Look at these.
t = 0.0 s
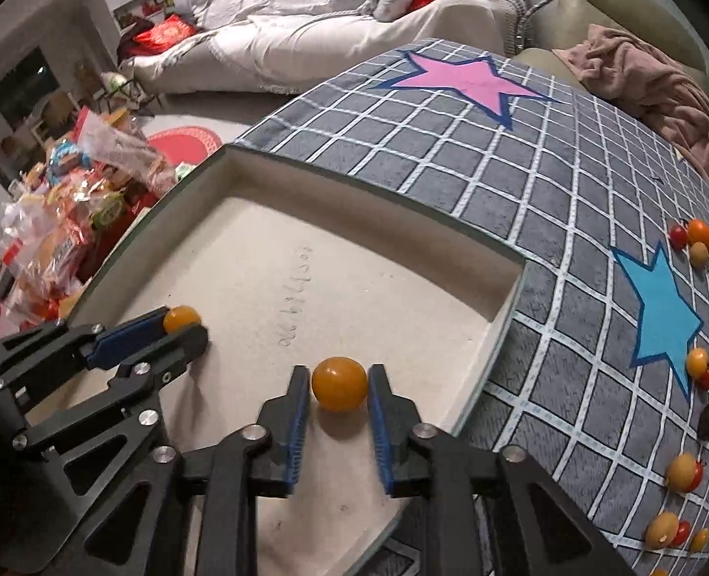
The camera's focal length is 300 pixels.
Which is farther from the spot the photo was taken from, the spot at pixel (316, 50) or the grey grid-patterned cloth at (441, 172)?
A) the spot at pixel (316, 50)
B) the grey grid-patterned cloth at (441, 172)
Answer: A
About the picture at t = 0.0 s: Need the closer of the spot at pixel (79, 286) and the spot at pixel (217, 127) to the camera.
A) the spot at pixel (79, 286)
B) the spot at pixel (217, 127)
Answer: A
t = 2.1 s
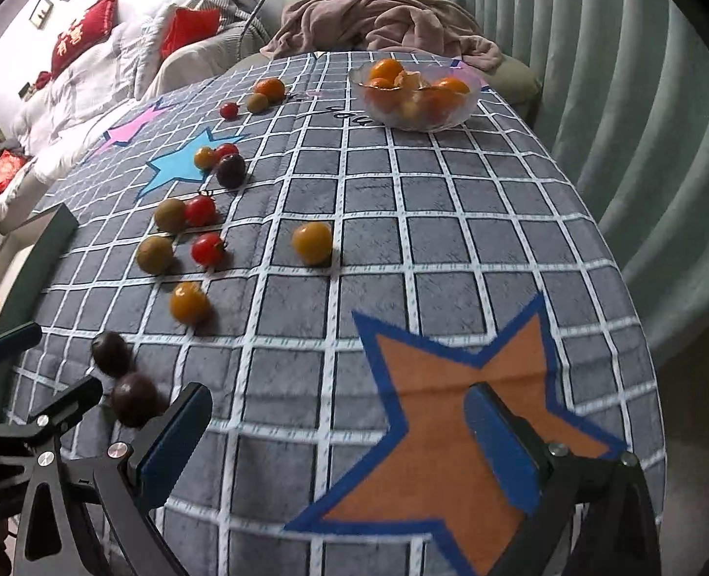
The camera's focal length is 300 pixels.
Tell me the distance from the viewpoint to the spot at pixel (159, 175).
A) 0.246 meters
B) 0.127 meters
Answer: A
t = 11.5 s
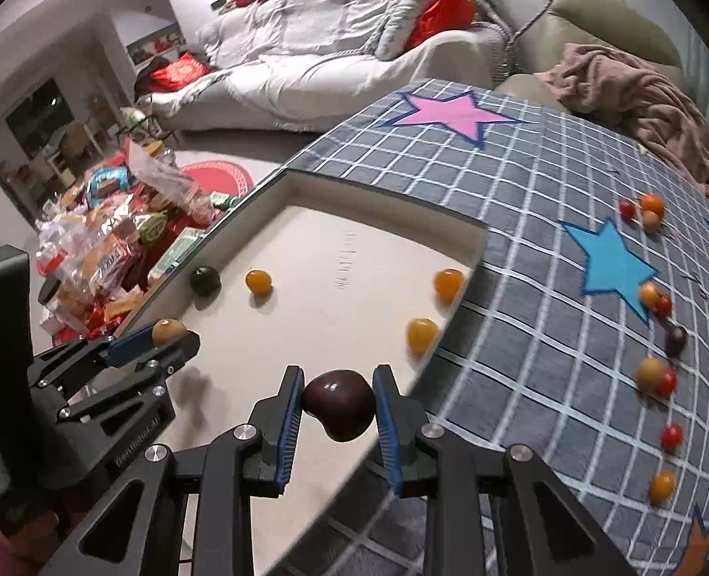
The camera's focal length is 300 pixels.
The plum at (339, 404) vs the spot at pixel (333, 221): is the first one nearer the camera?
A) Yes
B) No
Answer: A
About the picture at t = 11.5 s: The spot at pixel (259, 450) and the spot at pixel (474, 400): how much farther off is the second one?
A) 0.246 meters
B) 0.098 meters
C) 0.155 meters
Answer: B
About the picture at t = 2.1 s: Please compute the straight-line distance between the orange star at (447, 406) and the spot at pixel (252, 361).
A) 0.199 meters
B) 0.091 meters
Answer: B
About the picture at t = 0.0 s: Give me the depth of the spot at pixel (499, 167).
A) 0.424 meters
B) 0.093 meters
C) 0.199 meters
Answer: C
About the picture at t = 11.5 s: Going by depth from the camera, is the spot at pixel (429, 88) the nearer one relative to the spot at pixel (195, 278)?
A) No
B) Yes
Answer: A
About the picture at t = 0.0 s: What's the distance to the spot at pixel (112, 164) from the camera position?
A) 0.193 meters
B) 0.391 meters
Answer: B
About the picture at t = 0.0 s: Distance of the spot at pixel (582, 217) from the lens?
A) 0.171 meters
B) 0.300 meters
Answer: A
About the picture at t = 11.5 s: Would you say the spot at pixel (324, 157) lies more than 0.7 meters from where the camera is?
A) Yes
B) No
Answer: B
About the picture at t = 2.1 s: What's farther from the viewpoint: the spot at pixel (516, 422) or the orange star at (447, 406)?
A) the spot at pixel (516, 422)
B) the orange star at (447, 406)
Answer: B
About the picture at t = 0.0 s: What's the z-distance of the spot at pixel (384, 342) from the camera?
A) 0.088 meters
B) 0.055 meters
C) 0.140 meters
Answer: C
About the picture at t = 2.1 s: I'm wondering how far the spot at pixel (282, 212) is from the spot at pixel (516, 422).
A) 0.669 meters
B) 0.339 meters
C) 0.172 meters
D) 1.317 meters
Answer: C
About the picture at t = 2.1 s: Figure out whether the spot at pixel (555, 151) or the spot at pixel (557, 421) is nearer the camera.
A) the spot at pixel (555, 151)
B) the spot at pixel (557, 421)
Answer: B
